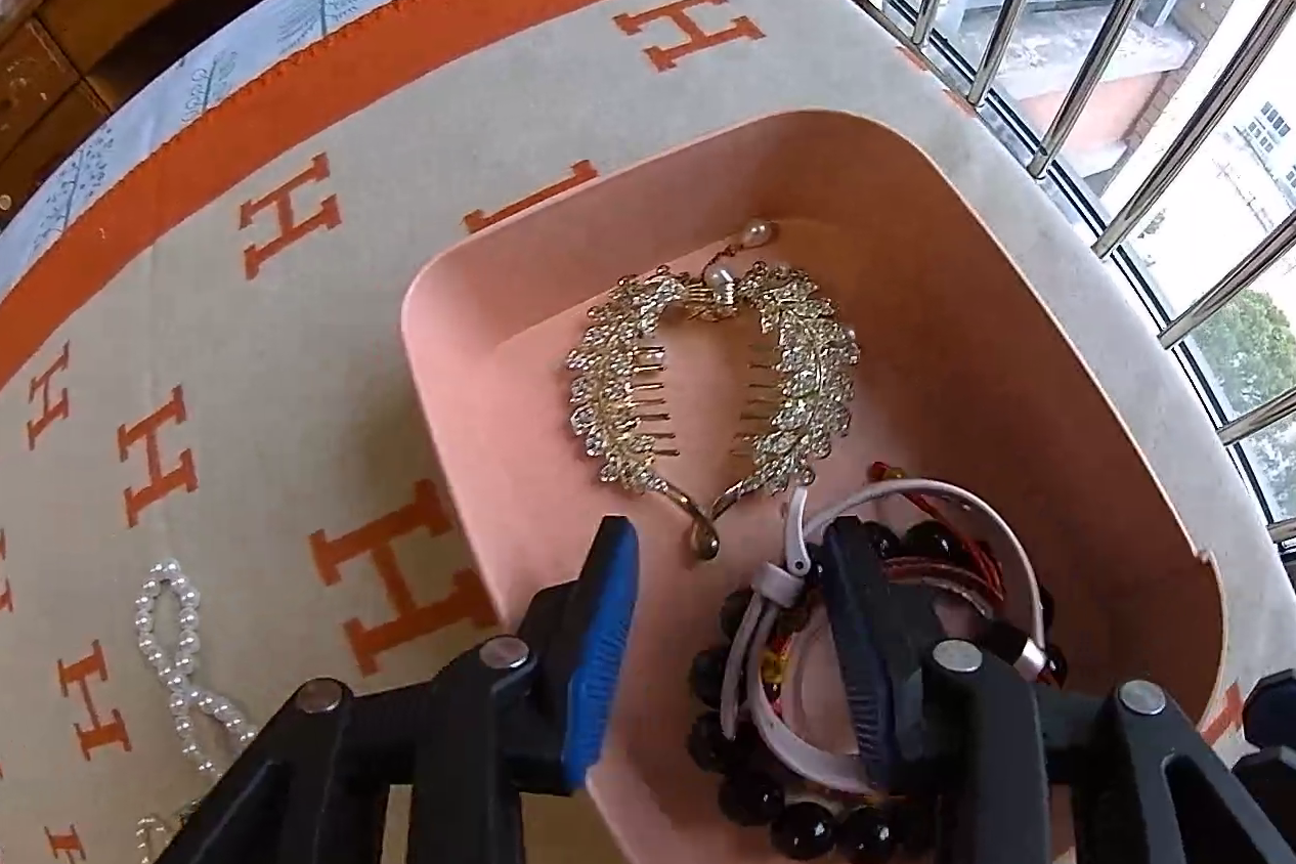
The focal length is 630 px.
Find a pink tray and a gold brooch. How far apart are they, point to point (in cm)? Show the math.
Pink tray: at (972, 388), depth: about 15.9 cm
Gold brooch: at (613, 364), depth: about 16.0 cm
Difference in the image plane: about 9.5 cm
Depth difference = 16.0 - 15.9 = 0.1 cm
Straight-line distance = sqrt(difference in the image plane^2 + depth difference^2) = sqrt(9.5^2 + 0.1^2) = 9.5 cm
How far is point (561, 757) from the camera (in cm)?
6.4
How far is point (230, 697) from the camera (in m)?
0.13
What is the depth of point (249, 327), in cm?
17.8
